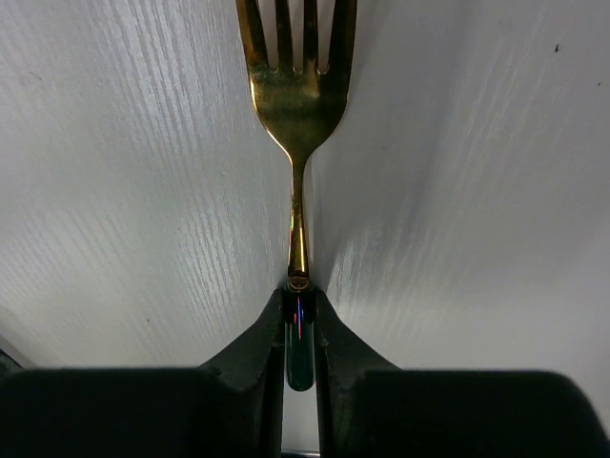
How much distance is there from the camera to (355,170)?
0.357 feet

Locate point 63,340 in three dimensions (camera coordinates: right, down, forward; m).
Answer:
(-0.130, 0.060, 0.200)

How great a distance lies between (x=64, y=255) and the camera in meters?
0.146

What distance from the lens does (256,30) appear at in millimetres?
82

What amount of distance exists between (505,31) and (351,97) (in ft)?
0.118

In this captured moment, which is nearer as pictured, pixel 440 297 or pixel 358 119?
pixel 358 119

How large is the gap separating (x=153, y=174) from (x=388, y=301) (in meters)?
0.103

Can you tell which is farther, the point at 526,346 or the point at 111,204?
the point at 526,346

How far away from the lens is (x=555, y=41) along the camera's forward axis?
0.081 metres

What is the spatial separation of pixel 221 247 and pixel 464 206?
0.084 metres

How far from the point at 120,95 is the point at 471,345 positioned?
0.180m

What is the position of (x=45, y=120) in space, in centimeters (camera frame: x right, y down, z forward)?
(-7.2, -3.0, 10.2)

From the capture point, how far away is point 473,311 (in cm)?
15.9

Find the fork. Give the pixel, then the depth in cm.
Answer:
(297,114), 9.9 cm

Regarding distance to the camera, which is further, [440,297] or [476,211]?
[440,297]

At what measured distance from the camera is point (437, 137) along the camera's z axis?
0.100m

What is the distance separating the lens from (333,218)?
124 millimetres

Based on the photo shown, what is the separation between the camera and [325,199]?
11.7cm
